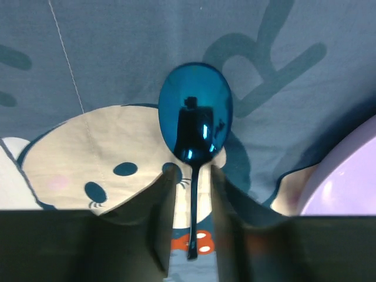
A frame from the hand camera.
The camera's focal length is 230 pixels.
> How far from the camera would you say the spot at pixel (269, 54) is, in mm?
I'd estimate 112 millimetres.
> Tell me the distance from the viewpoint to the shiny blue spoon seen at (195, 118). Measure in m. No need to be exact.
Somewhere near 0.12 metres.
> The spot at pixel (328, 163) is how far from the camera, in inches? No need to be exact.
5 inches from the camera.
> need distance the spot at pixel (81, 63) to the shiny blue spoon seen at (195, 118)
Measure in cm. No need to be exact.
Best guess: 6 centimetres.
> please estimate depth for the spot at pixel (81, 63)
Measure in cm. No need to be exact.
11 centimetres or so.
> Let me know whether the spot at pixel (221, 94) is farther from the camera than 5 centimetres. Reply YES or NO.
YES
